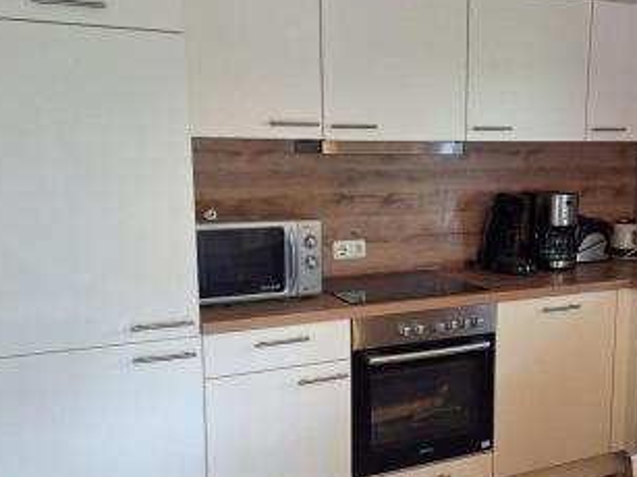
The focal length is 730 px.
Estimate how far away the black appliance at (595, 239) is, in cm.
324.8
